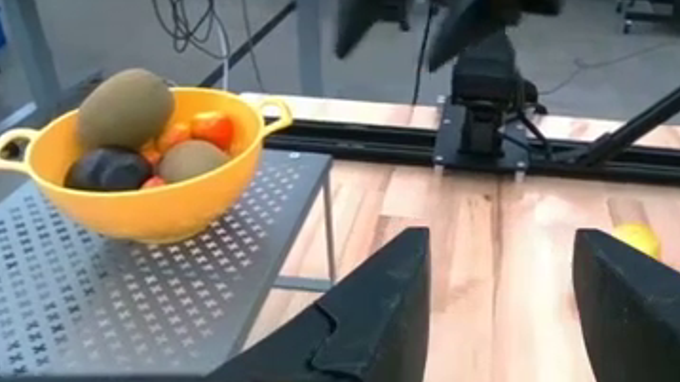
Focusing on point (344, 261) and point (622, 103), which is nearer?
point (344, 261)

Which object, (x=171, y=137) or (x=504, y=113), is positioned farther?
(x=504, y=113)

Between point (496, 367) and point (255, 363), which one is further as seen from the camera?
point (496, 367)

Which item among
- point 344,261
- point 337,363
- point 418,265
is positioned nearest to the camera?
point 337,363

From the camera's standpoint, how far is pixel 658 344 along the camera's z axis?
6.9 centimetres

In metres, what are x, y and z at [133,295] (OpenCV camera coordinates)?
(-0.128, 0.066, 0.423)

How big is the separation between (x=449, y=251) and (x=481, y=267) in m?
0.04

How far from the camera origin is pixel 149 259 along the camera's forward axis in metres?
0.45

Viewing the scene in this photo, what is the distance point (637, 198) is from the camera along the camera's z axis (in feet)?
2.42

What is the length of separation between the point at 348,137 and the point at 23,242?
0.48 metres

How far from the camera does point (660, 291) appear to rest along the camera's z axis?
2.89 inches

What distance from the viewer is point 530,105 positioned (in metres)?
0.90

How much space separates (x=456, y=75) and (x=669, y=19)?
3.81 metres

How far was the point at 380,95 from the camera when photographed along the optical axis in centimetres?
296.2

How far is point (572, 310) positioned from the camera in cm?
58.6

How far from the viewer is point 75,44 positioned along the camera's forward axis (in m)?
3.56

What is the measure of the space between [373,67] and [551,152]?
252.4cm

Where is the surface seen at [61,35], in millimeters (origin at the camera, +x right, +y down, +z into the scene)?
(-1530, -879, 3699)

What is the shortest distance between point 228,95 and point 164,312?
17.8 cm

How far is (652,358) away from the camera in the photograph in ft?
0.23

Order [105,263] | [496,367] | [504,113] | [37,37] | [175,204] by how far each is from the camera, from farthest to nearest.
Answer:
[37,37], [504,113], [496,367], [105,263], [175,204]

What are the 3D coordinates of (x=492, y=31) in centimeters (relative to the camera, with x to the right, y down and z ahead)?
(10.1, -10.6, 39.2)

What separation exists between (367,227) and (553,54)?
3.12 metres
